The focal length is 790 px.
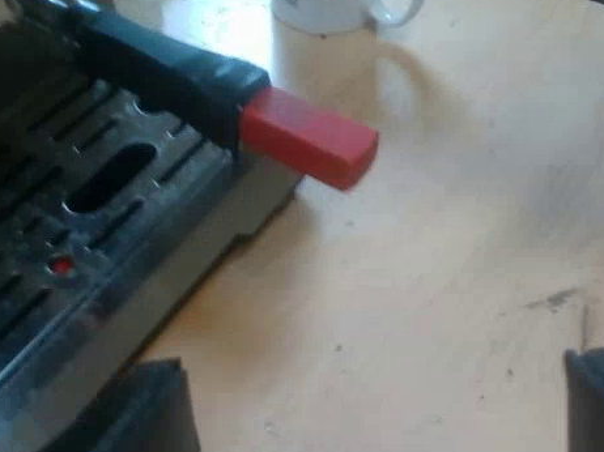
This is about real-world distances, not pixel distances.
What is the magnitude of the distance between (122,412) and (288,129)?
0.598ft

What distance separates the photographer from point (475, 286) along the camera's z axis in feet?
1.375

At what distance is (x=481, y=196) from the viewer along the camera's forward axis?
0.467 meters

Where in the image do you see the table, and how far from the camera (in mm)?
(479, 237), 444 mm

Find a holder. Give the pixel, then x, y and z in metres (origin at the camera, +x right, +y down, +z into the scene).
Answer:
(178, 73), at (-0.043, -0.054, 0.284)

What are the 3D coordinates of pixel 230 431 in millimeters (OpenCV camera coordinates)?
(-32, 92, 358)

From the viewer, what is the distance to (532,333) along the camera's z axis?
39.8 centimetres

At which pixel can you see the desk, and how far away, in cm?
(453, 289), 41.7 cm

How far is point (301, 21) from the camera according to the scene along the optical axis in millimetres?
575

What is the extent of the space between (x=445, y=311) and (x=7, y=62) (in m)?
0.255

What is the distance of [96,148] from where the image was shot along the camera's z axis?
1.326ft

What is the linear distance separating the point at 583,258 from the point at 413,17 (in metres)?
0.251

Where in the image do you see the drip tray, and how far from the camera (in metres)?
(73, 224), 0.369 metres

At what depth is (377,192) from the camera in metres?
0.468

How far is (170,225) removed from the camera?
1.222ft

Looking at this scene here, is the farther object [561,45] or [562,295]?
[561,45]

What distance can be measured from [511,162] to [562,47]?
0.464 ft

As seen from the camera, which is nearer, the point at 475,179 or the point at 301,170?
the point at 301,170

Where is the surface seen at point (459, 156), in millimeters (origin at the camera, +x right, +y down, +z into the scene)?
(99, -44, 492)

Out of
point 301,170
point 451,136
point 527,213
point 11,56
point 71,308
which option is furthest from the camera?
point 451,136

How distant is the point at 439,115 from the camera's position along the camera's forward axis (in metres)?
0.518
